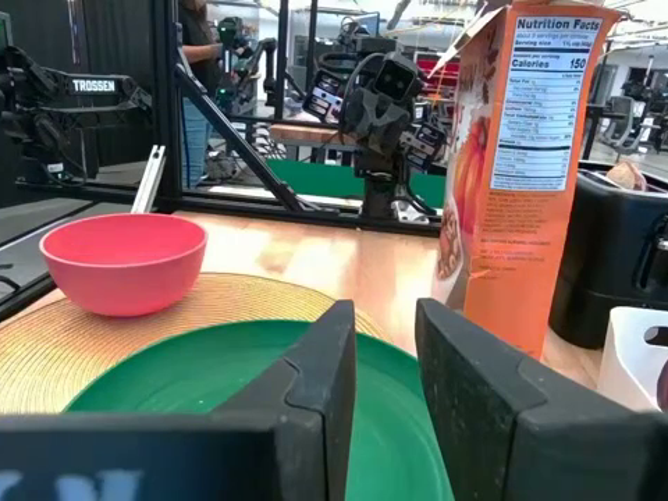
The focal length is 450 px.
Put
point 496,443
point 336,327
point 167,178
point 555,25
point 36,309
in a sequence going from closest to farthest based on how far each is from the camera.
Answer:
point 496,443, point 336,327, point 555,25, point 36,309, point 167,178

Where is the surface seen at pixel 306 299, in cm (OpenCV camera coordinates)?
(-3.0, 5.5, 50.2)

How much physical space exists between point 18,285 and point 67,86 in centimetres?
44.1

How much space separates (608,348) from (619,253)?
0.399ft

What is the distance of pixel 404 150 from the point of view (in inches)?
23.65

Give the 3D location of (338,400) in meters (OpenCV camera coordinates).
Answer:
(0.001, 0.025, 0.075)

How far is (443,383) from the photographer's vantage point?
0.279ft

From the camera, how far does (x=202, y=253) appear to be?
44.2 cm

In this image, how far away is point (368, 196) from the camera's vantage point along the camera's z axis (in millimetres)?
769

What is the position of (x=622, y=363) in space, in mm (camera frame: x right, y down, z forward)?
(216, 85, 334)

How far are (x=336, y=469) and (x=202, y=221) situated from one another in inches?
27.62

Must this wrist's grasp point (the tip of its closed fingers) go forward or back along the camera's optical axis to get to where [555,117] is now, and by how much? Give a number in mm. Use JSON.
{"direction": "forward", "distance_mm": 197}

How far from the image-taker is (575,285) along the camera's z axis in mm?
465

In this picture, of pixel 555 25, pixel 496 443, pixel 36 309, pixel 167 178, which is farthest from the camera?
pixel 167 178

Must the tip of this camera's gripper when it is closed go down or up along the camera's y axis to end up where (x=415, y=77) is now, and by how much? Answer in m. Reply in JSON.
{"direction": "up", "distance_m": 0.235}

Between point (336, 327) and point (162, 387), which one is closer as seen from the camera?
point (336, 327)

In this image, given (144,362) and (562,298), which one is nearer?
(144,362)

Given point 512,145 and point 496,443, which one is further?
point 512,145

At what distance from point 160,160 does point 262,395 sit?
789 mm

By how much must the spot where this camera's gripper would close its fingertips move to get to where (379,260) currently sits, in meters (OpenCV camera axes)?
(0.052, -0.004, 0.523)

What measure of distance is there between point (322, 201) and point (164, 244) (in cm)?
39.2

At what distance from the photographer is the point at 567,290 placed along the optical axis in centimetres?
47.9

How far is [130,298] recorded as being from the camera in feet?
1.322

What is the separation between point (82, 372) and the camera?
1.179 ft

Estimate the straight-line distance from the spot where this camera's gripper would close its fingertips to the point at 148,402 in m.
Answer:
0.261

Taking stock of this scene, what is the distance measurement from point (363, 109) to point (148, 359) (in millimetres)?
374

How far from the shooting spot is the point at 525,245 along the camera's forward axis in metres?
0.336
